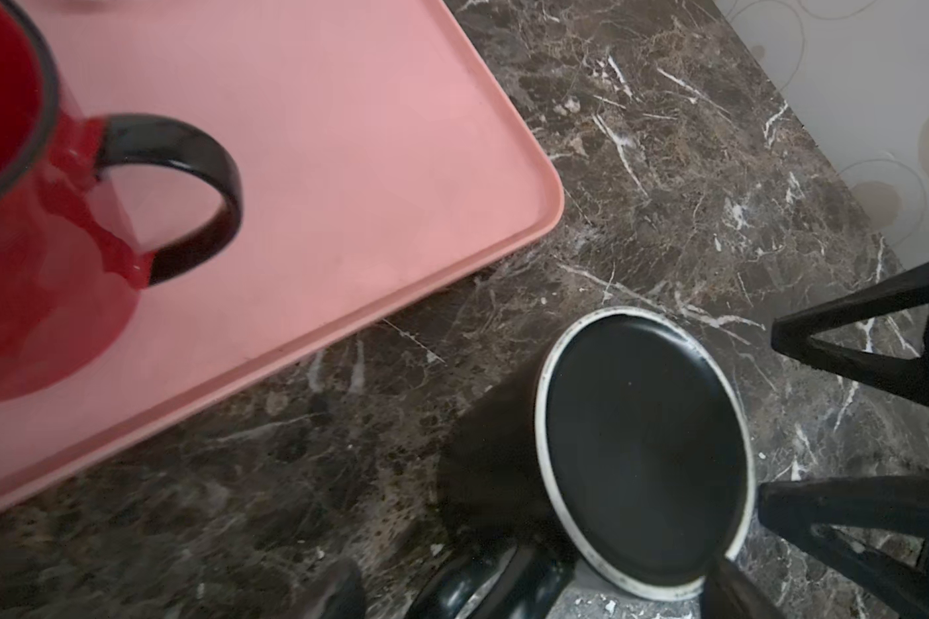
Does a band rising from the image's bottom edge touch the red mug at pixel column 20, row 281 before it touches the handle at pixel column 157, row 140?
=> Yes.
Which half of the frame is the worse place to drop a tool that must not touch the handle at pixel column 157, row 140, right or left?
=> Left.
